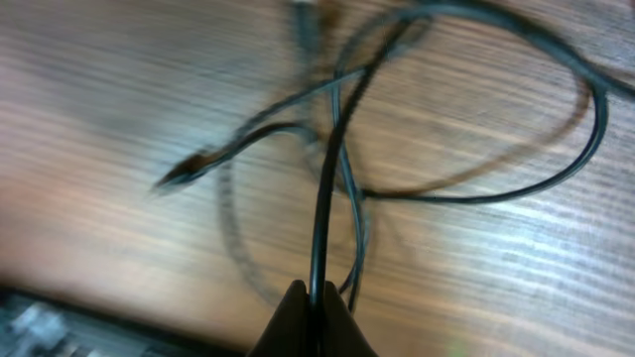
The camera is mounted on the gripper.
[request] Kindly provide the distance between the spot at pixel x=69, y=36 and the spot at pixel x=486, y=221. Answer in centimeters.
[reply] 21.2 cm
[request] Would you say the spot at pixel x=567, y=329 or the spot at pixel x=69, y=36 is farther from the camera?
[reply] The spot at pixel x=567, y=329
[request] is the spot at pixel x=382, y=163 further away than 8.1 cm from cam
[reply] Yep
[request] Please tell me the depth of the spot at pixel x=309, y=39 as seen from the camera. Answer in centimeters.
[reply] 12.4 cm
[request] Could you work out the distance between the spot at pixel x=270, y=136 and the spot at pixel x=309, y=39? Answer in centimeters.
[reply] 4.8 cm
